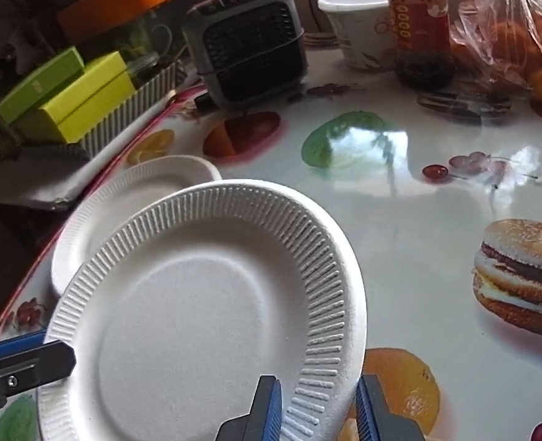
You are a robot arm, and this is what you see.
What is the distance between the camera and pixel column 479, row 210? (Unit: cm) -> Roughly 22.4 centimeters.
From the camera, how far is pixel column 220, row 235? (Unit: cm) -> Approximately 18.7 centimeters.
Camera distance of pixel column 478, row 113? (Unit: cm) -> Maybe 30.2 centimeters.
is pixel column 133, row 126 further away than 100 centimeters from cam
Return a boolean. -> False
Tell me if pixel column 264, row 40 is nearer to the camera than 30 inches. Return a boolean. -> True
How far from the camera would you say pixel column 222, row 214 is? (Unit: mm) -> Depth: 189 millimeters.
